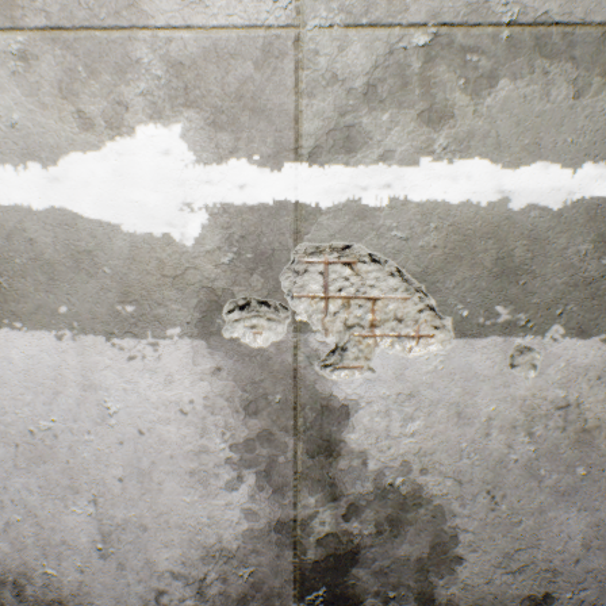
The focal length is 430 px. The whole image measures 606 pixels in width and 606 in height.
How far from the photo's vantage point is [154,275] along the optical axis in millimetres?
1422

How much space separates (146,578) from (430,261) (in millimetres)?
1563

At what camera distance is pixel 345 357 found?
1542mm

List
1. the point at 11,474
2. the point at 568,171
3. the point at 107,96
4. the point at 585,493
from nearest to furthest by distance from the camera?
the point at 107,96 < the point at 568,171 < the point at 11,474 < the point at 585,493

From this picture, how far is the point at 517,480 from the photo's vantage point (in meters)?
1.70

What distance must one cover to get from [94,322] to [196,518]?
0.82 meters

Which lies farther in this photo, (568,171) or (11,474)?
(11,474)

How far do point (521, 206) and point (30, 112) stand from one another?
158 cm

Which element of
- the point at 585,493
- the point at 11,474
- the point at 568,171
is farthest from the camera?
the point at 585,493

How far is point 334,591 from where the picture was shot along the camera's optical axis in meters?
1.78

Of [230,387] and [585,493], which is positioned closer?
[230,387]

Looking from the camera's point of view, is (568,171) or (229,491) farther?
(229,491)

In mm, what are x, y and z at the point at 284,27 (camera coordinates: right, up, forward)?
(-54, 806, 1174)

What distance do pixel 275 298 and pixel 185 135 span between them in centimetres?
60

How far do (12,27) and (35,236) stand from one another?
63 cm

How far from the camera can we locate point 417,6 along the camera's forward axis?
1.17 m

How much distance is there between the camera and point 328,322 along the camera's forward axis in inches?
59.2

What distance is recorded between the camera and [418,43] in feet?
3.99

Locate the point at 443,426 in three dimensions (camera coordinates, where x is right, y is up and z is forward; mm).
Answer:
(486, -422, 1629)

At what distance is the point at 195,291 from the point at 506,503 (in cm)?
136

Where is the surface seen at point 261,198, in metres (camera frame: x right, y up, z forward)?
(-0.14, 0.35, 1.37)

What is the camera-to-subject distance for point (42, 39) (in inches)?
45.1

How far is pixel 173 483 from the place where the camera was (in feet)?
5.36
